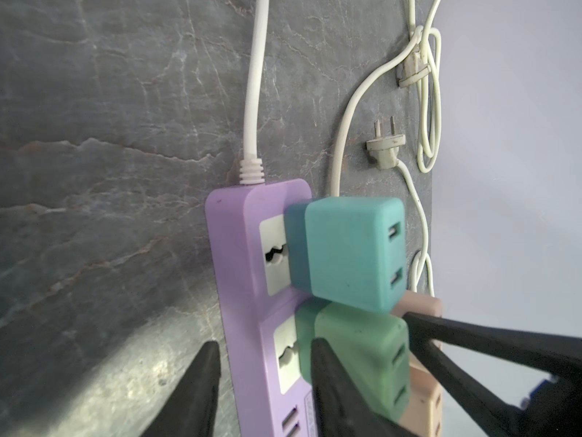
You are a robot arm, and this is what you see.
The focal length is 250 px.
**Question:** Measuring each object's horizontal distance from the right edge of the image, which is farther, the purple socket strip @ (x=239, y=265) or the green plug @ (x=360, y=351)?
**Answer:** The purple socket strip

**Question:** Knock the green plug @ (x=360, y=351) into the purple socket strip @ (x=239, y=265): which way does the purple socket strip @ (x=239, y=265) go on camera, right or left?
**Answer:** Left

